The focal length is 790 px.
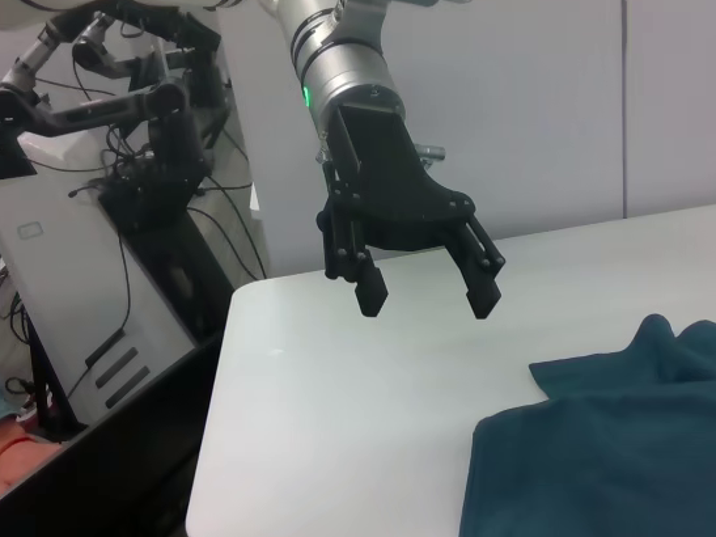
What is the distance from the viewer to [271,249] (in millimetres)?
894

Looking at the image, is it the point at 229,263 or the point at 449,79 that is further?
the point at 229,263

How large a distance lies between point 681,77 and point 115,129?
4.109ft

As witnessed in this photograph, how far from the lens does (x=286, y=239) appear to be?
2.905 feet

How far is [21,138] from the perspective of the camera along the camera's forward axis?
66.39 inches

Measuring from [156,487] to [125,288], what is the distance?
1.149 meters

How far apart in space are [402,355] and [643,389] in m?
0.201

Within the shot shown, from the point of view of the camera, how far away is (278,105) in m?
0.818

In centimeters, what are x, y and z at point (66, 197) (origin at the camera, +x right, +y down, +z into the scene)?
(-62.7, -15.3, 174.0)

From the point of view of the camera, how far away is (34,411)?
2075 millimetres

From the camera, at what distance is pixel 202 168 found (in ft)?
5.372

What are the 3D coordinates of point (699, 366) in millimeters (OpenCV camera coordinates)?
(245, 70, 564)

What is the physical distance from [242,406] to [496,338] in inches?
8.60

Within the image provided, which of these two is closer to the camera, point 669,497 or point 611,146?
point 669,497

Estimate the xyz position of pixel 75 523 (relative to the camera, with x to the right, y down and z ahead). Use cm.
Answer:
(-23.6, 21.4, 67.1)

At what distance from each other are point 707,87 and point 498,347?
373 millimetres

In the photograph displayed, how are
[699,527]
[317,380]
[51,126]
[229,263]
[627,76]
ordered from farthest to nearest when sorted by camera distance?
[229,263] → [51,126] → [627,76] → [317,380] → [699,527]

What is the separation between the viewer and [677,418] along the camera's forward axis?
20.51 inches

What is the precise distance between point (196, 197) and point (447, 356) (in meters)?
1.363

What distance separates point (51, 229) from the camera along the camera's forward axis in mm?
1771

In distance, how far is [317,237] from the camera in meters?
0.883

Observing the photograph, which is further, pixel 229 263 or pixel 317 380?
pixel 229 263

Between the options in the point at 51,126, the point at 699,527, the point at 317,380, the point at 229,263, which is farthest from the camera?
the point at 229,263
